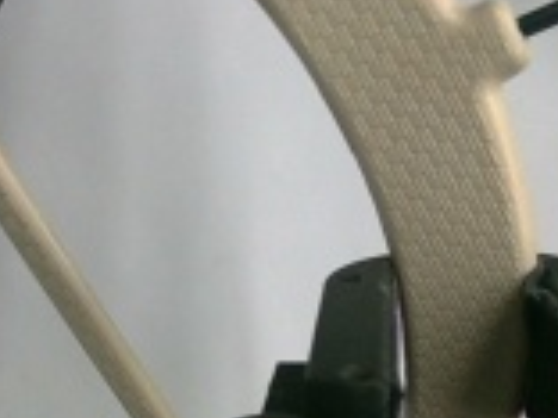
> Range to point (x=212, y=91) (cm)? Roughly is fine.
~27 cm
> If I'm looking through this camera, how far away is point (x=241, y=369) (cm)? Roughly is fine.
~25 cm
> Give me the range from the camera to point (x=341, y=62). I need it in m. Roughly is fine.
~0.09 m
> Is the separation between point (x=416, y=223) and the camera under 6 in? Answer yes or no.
Yes
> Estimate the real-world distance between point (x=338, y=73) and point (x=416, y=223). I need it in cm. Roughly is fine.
~2 cm
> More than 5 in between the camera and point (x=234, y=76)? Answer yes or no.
Yes
